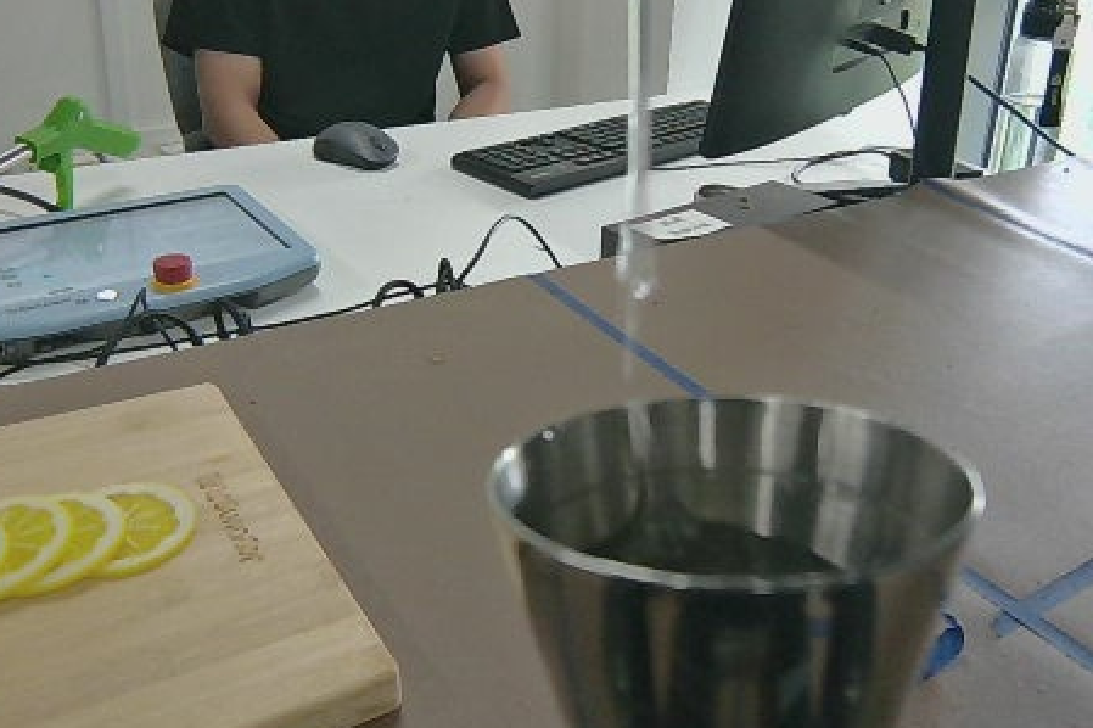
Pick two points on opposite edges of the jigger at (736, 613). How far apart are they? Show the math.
Real span ≈ 6.6 cm
Opposite edges: (527, 613), (940, 613)
Span in pixels = 940 - 527 = 413 px
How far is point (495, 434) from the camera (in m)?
0.577
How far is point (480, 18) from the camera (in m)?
1.805
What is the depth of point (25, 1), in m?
2.240
